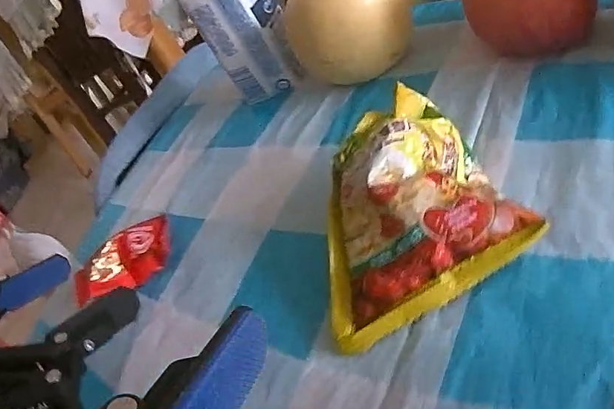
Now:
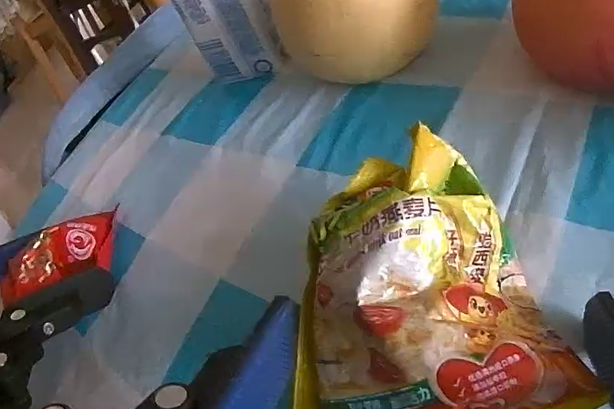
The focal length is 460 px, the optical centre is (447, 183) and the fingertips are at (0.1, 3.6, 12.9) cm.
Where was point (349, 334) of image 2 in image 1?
[366, 211]
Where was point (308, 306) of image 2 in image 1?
[335, 210]
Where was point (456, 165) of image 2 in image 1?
[427, 106]
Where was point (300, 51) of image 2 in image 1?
[314, 62]
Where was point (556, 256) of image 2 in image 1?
[509, 162]
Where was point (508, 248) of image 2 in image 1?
[470, 155]
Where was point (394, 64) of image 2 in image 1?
[386, 62]
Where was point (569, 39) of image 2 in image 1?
[502, 18]
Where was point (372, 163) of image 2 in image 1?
[370, 114]
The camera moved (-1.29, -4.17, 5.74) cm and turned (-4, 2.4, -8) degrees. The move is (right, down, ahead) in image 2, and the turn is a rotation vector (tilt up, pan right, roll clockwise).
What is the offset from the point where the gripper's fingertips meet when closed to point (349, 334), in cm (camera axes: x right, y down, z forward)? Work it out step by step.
Match in image 1: (366, 211)
Lens distortion: small
With the camera's turn undone = (366, 211) rotated by (4, -2.4, 8) degrees = (345, 166)
Shift in y = 166 − 334 = -168 px
Pixels from centre = 166 − 183 = -17 px
Depth = (focal length × move down − pixels from centre × move ahead) ÷ shift = (460 × (-4.17) − (-17) × 5.74) ÷ (-168) = (-1918.2 − (-97.58)) ÷ (-168) = -1820.62 ÷ (-168) = 10.8 cm
Right of the camera ≈ -2.4 cm
Down from the camera ≈ 3.8 cm
From the fingertips = (right, down, depth) − fingertips = (-2.4, 3.8, 10.8) − (0.1, 3.6, 12.9) = (-2.5, 0.2, -2.1) cm
Would the fingertips close on that exact spot? maybe
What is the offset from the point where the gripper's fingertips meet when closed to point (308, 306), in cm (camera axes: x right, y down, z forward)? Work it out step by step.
Match in image 1: (335, 210)
Lens distortion: small
With the camera's turn undone = (335, 210) rotated by (4, -2.4, 8) degrees = (314, 161)
Shift in y = 161 − 306 = -145 px
Pixels from centre = 161 − 183 = -22 px
Depth = (focal length × move down − pixels from centre × move ahead) ÷ shift = (460 × (-4.17) − (-22) × 5.74) ÷ (-145) = (-1918.2 − (-126.28)) ÷ (-145) = -1791.92 ÷ (-145) = 12.4 cm
Right of the camera ≈ -4.0 cm
Down from the camera ≈ 3.5 cm
From the fingertips = (right, down, depth) − fingertips = (-4.0, 3.5, 12.4) − (0.1, 3.6, 12.9) = (-4.1, -0.1, -0.5) cm
Would the fingertips close on that exact spot? maybe
